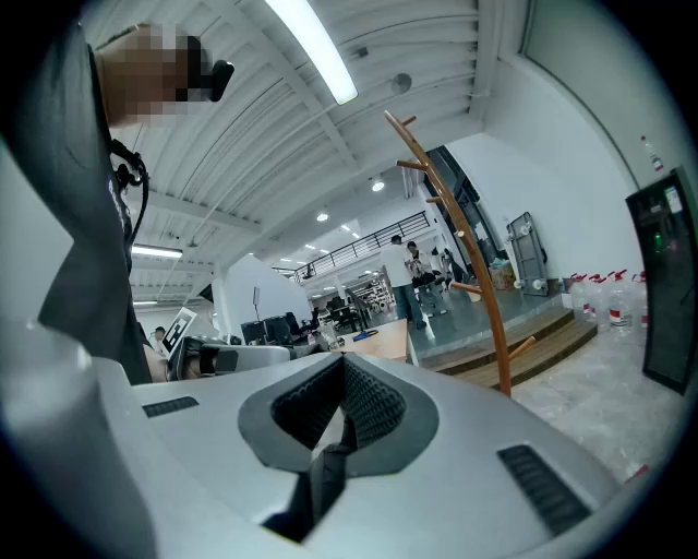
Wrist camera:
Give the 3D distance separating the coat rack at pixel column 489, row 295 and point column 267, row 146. I get 2.18 metres.
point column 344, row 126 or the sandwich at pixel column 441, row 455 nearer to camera There isn't a sandwich in this view.
